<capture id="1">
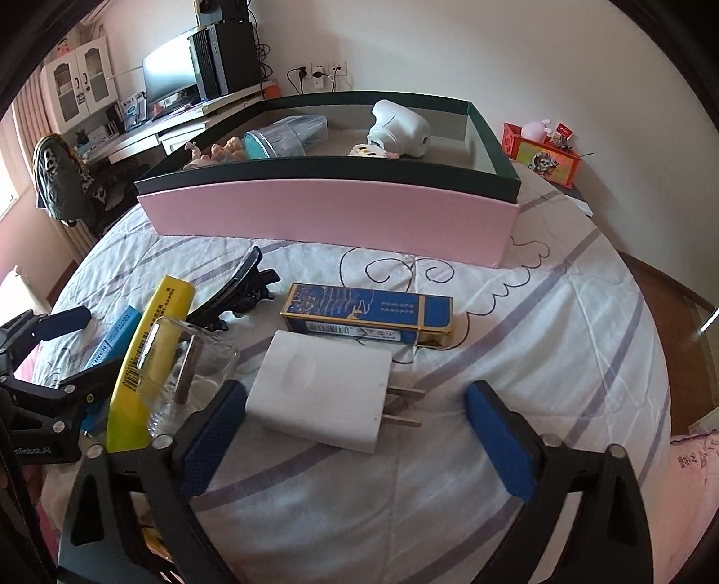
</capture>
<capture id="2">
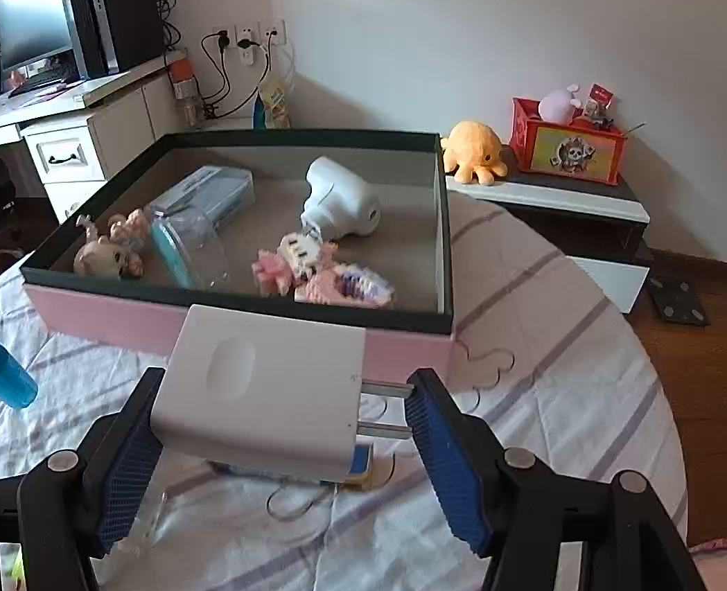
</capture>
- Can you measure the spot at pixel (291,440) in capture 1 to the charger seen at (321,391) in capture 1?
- 2.8cm
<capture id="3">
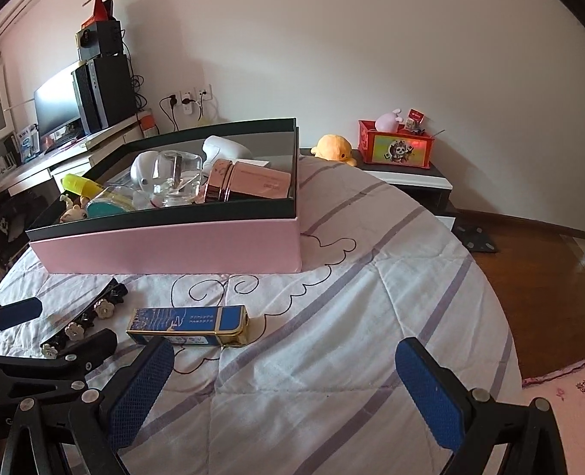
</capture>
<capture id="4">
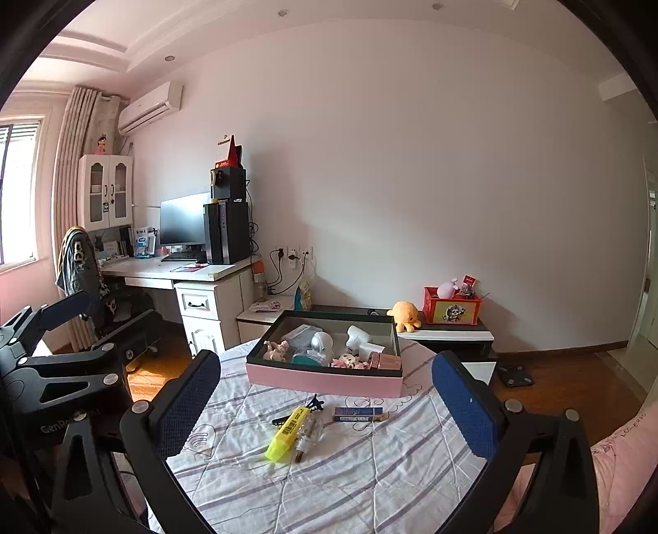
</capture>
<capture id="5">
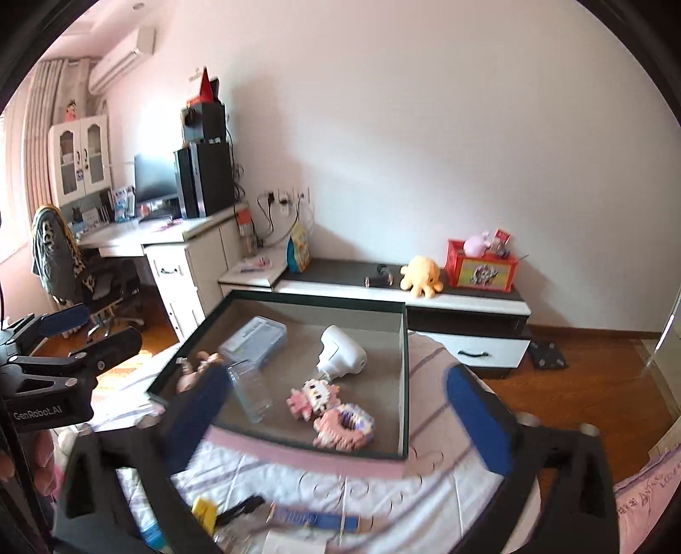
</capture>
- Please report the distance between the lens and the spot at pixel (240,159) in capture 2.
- 40.0cm
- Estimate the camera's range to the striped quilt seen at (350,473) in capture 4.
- 25.6cm
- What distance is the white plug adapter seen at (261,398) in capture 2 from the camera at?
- 10.1cm
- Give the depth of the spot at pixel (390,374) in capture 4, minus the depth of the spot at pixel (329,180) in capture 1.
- 25.9cm
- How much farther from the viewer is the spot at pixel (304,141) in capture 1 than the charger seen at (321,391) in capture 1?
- 15.8cm
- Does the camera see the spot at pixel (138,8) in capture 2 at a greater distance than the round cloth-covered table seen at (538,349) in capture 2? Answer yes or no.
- yes
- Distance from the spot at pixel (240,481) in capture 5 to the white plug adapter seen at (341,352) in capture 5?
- 18.7cm
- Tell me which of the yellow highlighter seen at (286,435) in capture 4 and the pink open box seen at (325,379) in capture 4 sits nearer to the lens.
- the yellow highlighter
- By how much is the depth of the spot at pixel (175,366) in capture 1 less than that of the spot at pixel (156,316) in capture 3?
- 4.6cm
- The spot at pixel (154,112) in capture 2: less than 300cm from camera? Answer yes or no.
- yes
